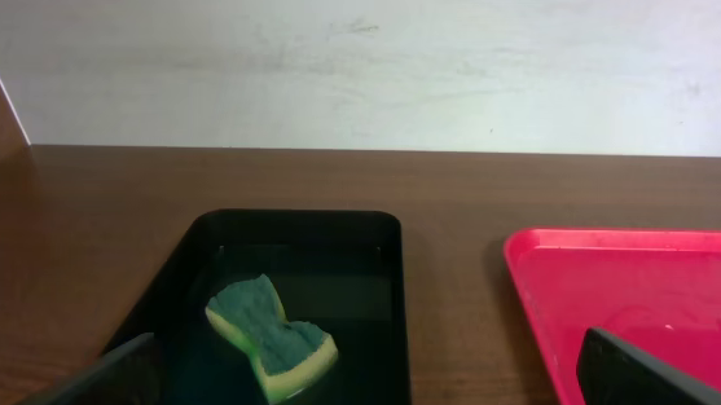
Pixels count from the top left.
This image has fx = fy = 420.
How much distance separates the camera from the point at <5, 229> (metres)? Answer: Its depth is about 0.447 m.
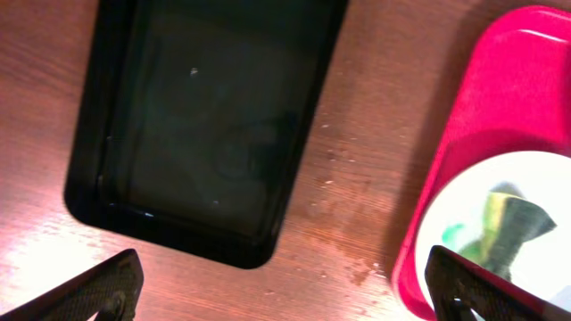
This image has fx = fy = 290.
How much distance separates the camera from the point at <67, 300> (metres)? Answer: Its depth is about 0.063 m.
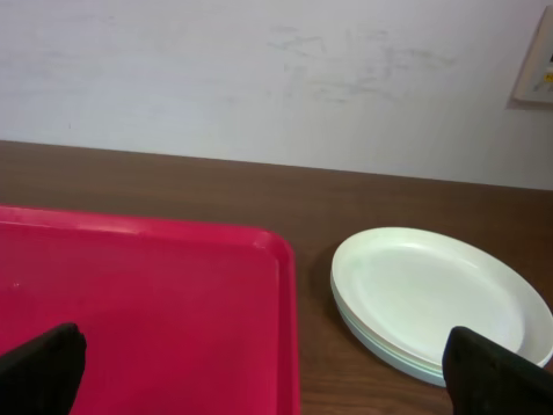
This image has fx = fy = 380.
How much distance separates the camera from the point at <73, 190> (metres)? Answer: Its depth is about 0.484 m.
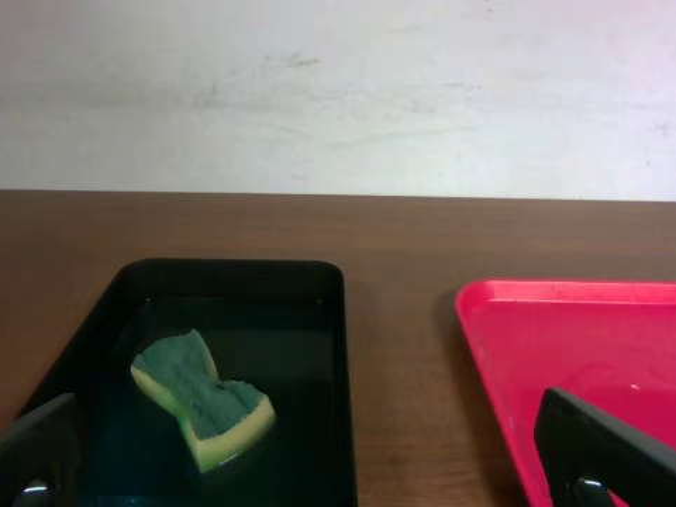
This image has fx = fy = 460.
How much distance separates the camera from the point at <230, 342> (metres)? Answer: Its depth is about 0.355 m.
